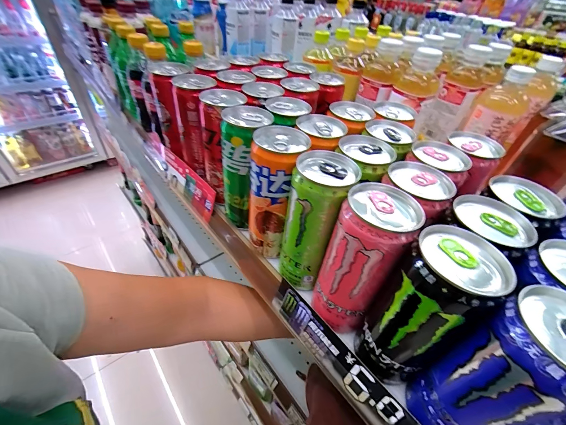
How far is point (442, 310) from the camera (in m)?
0.176
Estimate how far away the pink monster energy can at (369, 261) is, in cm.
23.4
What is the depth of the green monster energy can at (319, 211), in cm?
26.6
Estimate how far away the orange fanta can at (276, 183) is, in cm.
29.9
